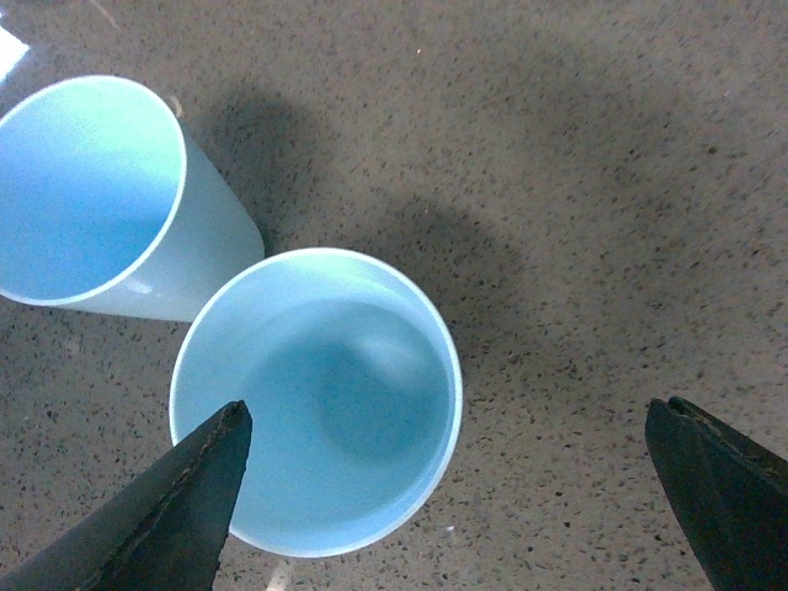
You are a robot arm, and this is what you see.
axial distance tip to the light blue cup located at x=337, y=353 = 9cm
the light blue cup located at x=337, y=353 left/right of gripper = Left
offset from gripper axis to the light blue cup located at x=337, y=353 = Left: 3cm, down: 5cm
